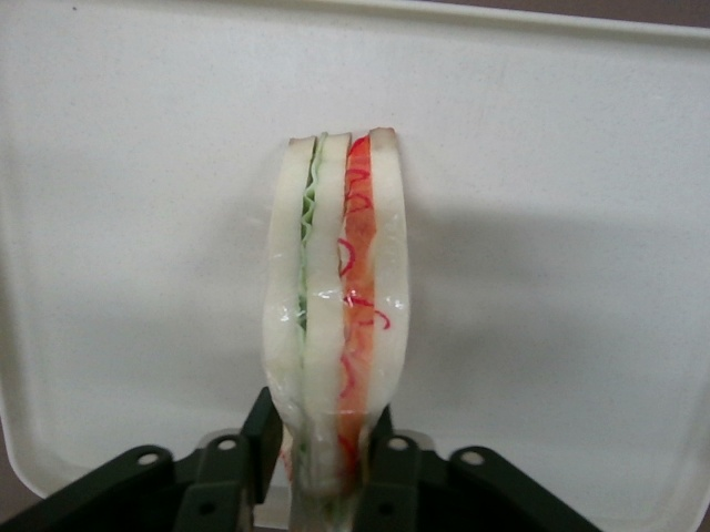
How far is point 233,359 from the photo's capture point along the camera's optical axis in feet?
0.74

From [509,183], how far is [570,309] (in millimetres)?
70

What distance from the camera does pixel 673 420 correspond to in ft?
0.74

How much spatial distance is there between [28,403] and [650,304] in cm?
32.7

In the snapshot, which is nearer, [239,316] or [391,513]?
[391,513]

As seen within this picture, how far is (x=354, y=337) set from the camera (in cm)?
13.0

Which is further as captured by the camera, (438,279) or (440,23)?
(438,279)

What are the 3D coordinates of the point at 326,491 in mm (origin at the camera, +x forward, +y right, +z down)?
(130, -10, 67)

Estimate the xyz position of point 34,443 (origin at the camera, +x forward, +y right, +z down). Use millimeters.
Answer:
(241, -181, 97)

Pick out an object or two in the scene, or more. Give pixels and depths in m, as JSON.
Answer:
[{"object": "sandwich", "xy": [336, 299], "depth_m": 0.132}]

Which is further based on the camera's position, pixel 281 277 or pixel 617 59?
pixel 617 59

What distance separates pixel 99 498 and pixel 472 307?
0.539ft

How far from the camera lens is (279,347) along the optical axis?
13.0 cm

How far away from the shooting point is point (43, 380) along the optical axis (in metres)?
0.23

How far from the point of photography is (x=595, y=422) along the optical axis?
227mm

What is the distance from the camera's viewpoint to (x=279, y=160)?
0.19 m

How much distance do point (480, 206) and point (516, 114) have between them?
0.135ft

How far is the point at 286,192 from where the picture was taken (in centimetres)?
15.2
